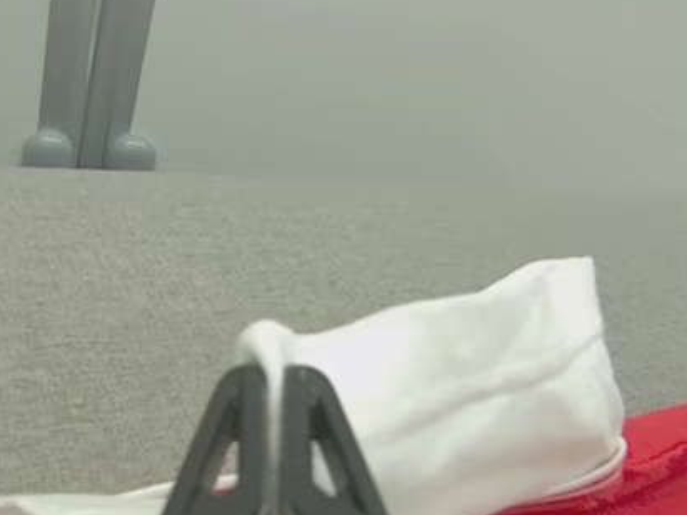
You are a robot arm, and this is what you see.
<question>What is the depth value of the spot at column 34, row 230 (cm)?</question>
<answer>approx. 29.4 cm</answer>
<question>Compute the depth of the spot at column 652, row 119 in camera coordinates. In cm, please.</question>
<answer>approx. 93.3 cm</answer>
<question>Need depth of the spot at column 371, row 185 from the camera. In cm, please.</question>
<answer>approx. 42.4 cm</answer>
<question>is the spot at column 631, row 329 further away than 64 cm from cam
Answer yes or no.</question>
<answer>no</answer>
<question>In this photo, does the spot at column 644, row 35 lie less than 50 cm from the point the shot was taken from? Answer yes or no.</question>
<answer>no</answer>
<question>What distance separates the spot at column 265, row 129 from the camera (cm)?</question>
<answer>approx. 71.6 cm</answer>
